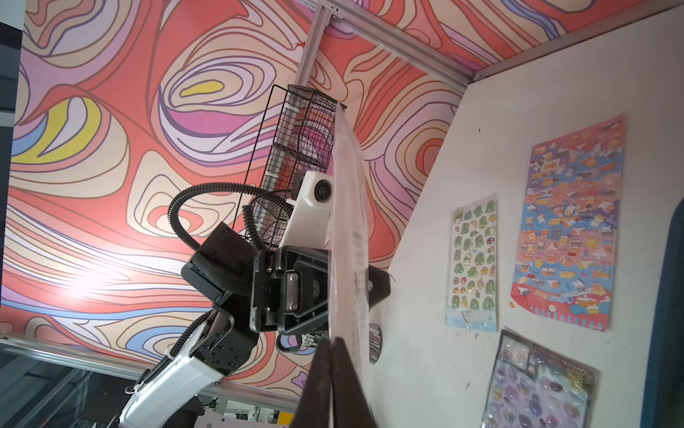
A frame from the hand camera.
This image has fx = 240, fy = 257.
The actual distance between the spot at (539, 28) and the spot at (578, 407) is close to 50 cm.
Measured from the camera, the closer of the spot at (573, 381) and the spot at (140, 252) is the spot at (573, 381).
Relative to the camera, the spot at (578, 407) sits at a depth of 23 cm.
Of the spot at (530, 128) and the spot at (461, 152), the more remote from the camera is the spot at (461, 152).
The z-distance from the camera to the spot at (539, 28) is 40 cm.
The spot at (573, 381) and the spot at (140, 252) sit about 83 cm from each other.
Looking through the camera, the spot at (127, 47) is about 51 cm away.
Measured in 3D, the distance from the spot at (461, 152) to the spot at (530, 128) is 15 cm.
